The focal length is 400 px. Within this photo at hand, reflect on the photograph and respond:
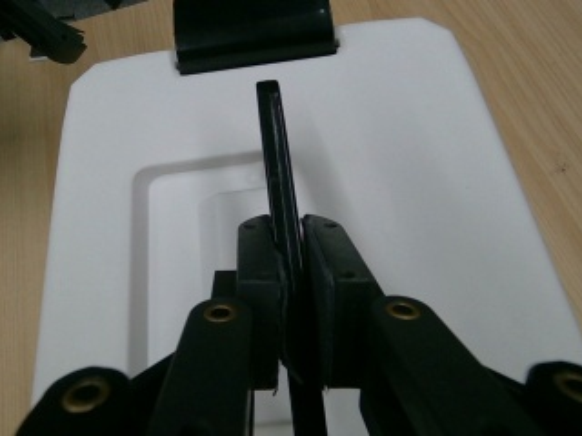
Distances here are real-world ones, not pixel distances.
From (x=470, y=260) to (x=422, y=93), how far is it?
7.7 centimetres

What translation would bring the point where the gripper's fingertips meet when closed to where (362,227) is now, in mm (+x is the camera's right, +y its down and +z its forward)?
(25, -3, 22)

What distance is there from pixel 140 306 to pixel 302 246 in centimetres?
6.5

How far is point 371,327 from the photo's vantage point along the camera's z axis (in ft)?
0.231

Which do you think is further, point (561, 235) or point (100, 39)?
point (100, 39)

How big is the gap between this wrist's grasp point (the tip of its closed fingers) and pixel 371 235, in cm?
3.5

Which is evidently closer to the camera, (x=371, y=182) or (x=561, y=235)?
(x=371, y=182)

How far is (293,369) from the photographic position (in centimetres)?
8.2

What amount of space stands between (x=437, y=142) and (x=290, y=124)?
0.057 metres

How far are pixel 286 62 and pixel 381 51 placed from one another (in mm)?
41

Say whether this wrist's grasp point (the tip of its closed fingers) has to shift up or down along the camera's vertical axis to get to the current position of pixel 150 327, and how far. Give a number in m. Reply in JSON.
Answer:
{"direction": "down", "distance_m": 0.029}

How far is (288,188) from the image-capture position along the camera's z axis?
0.095 meters

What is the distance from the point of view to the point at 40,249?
0.975 feet

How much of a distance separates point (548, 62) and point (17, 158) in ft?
1.524

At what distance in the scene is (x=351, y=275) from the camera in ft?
0.248

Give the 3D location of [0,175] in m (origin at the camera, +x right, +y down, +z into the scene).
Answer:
(-0.254, -0.038, 0.322)

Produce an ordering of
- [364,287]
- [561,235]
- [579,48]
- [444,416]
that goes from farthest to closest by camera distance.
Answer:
[579,48] > [561,235] > [364,287] > [444,416]

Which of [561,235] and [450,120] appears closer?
[450,120]

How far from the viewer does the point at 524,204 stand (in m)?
0.133

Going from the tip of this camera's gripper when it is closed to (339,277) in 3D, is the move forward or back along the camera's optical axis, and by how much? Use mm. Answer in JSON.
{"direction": "back", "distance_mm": 39}

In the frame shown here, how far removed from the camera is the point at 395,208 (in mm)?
137

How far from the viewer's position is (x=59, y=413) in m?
0.049

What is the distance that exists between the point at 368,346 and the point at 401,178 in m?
0.084

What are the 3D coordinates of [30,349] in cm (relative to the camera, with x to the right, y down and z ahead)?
(-18.8, 9.5, 26.7)

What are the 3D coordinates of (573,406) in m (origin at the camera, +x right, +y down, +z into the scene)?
(0.037, 0.025, 0.056)

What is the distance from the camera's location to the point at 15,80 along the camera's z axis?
36.2 cm

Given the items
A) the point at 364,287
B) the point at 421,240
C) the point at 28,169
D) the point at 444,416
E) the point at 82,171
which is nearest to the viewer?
the point at 444,416
